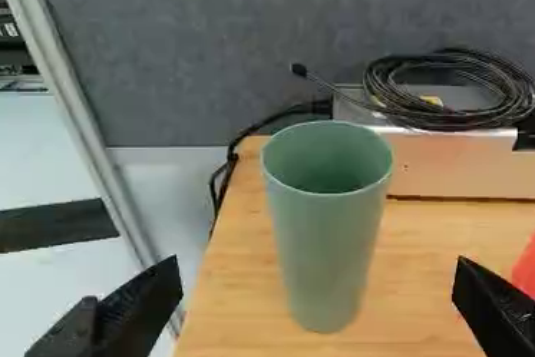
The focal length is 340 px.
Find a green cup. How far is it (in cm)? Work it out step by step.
Pixel: (326, 169)
Opposite edges: (291, 312), (335, 122)
Apparent size = √((335 − 291)² + (312 − 122)²) = 195 px
Real size ≈ 16.2 cm
Distance = focal length × real size ÷ apparent size = 340 × 16.2 ÷ 195 = 28.2 cm
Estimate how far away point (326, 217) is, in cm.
20.0
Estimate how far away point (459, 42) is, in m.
0.515
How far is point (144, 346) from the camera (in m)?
0.143
